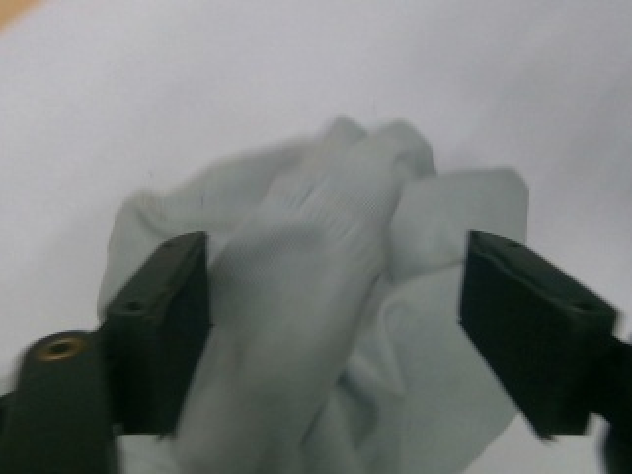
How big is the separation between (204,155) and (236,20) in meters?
0.10

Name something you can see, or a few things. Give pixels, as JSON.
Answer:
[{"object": "grey cloth", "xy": [336, 287]}]

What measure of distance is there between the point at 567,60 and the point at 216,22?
23.7 cm

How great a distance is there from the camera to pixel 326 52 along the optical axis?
0.925ft

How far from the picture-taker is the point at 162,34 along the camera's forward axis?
0.909ft

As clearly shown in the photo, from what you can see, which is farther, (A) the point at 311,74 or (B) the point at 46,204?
(A) the point at 311,74

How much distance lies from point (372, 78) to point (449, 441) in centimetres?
21.2

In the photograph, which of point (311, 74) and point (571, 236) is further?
point (311, 74)

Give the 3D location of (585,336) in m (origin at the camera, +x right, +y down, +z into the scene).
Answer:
(0.041, 0.015, 0.068)

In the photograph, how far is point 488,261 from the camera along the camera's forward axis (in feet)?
0.29

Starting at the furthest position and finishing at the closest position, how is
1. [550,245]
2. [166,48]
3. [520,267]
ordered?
[166,48]
[550,245]
[520,267]

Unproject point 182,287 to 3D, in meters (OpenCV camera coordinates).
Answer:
(-0.025, 0.010, 0.079)

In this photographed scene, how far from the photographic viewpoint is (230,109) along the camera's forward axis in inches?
10.34

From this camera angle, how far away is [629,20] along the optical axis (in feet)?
1.02

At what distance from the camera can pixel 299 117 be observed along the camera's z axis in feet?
0.87

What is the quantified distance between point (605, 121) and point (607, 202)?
57 mm

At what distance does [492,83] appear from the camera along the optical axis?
283mm

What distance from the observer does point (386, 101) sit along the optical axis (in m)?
0.27
